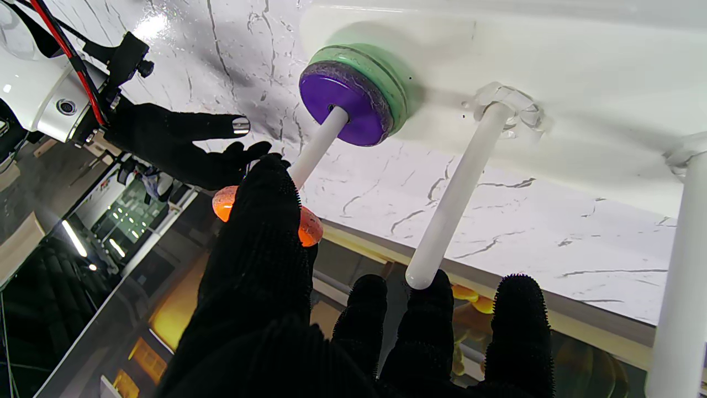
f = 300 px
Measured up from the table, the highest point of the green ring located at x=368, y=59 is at 5.0 cm.
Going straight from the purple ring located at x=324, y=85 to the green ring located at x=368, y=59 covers 2.4 cm.
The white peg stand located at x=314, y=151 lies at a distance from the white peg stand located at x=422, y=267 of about 8.4 cm.
